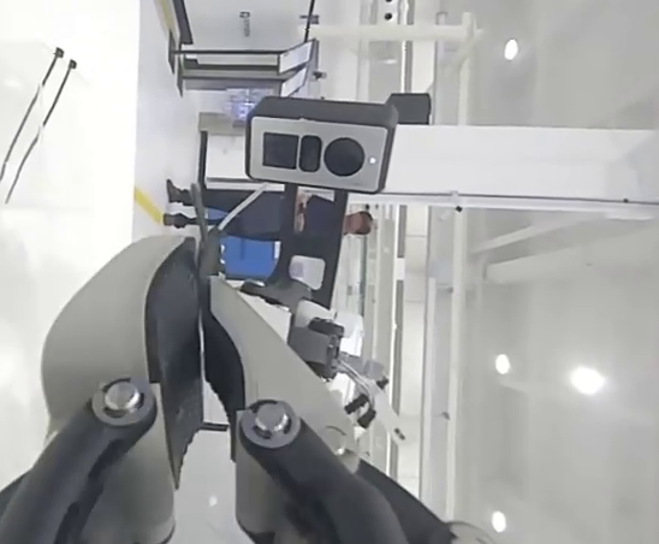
(1) I'd like the distance from the camera to the spot at pixel column 202, row 276. Report lengths in centimetres. Answer in JSON.
Solution: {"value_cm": 12.3}
(2) If I drew a straight line from the spot at pixel column 604, row 282 to the spot at pixel column 16, row 148, how long would it be? Report lengths in centimetres. Answer in JSON.
Solution: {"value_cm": 411.1}
(3) Would you say the spot at pixel column 99, row 355 sits under 4.8cm away from the camera? Answer in JSON.
Solution: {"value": false}
(4) Which object lies further away from the lens, the spot at pixel column 105, row 337 or the spot at pixel column 522, row 335? Answer in JSON.
Solution: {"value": "spot at pixel column 522, row 335"}
(5) How far is the spot at pixel column 604, row 282 beyond the spot at pixel column 16, row 148 as seen from the camera? Report lengths in centimetres. Answer in JSON.
Solution: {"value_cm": 363.9}
(6) What distance is the spot at pixel column 438, row 243 from the camera at? Report lengths in centimetres. Answer in JSON.
Solution: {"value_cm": 505.3}
(7) How far from the spot at pixel column 105, row 337 is the spot at pixel column 99, row 355? Report lengths in centimetres. Answer in JSON.
Solution: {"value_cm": 0.4}
(8) what's the real distance the spot at pixel column 522, row 335 to the spot at pixel column 438, row 243
Report lengths in centimetres. Answer in JSON.
Solution: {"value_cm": 101.9}
